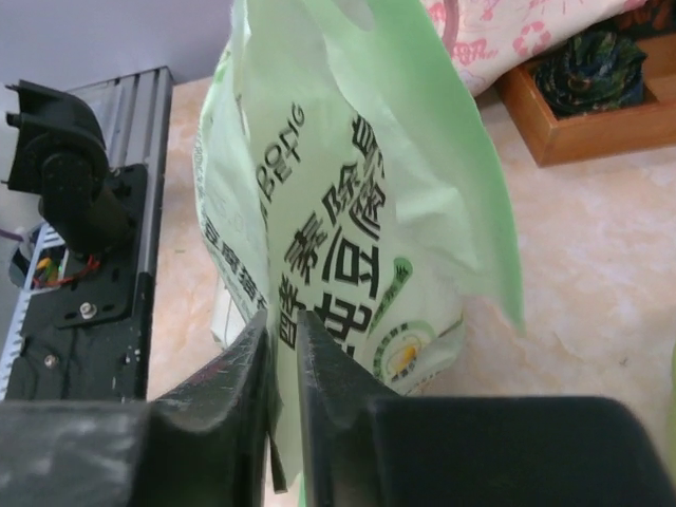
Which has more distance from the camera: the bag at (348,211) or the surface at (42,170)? That's the surface at (42,170).
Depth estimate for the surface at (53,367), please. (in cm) 35.5 cm, roughly.
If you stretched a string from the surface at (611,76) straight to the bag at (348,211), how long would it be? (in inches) 13.7 in
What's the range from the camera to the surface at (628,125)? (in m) That's 0.399 m.
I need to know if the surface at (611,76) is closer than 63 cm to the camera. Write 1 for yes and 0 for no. 1
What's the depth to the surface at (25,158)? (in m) About 0.315 m from the camera.
